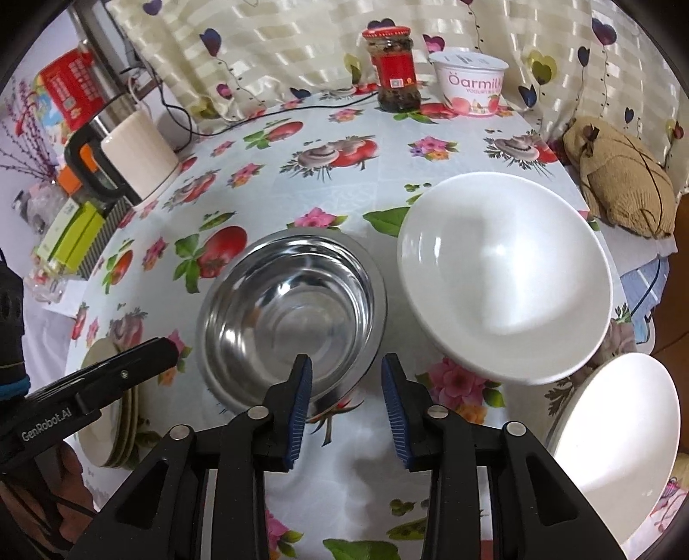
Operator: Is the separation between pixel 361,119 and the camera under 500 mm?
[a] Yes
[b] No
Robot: a
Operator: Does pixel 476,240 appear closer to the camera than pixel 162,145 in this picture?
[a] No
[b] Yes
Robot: b
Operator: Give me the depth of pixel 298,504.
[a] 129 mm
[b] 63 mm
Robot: a
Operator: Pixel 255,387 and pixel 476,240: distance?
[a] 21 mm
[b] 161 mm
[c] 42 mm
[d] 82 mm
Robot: b
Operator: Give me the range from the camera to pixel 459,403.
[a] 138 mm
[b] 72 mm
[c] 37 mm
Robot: a
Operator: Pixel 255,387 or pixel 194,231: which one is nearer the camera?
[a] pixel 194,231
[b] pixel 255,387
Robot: b
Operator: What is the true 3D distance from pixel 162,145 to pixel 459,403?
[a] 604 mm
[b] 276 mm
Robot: a
